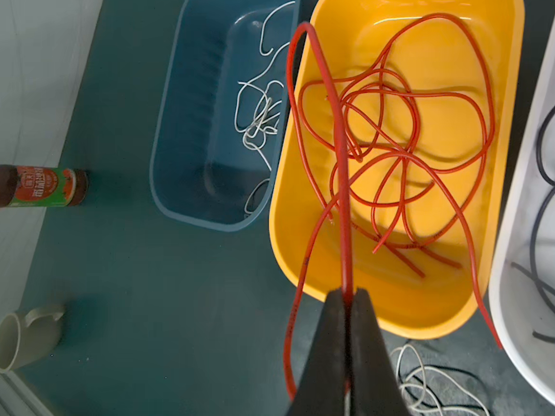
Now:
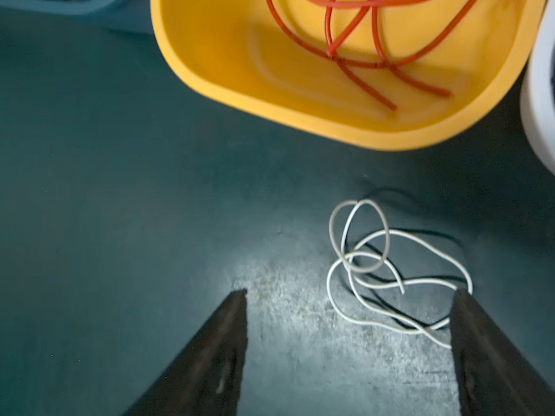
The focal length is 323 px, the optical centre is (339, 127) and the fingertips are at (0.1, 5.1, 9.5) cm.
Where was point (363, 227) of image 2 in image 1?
[409, 363]
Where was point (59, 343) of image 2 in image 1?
out of view
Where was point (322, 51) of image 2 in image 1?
[372, 237]
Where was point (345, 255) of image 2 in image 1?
[400, 385]
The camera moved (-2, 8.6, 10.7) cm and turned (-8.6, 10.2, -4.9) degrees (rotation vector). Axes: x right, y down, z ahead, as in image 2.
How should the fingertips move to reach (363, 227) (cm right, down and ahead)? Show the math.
Match in image 1: (409, 363)
Lens distortion: small, but non-square pixels can throw off triangulation
Depth by eye ≈ 18.4 cm
Right of the camera ≈ 1.4 cm
Down from the camera ≈ 5.3 cm
From the fingertips = (right, down, depth) - fingertips = (1.4, 5.3, 18.4) - (0.1, 5.1, 9.5) = (1.3, 0.2, 8.9) cm
Between the fingers? no
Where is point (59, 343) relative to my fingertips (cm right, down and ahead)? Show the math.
Match in image 1: out of view, so can't triangulate
Depth by eye ≈ 22.9 cm
Right of the camera ≈ -20.0 cm
Down from the camera ≈ 14.3 cm
From the fingertips = (right, down, depth) - fingertips = (-20.0, 14.3, 22.9) - (0.1, 5.1, 9.5) = (-20.1, 9.2, 13.4) cm
Between the fingers? no
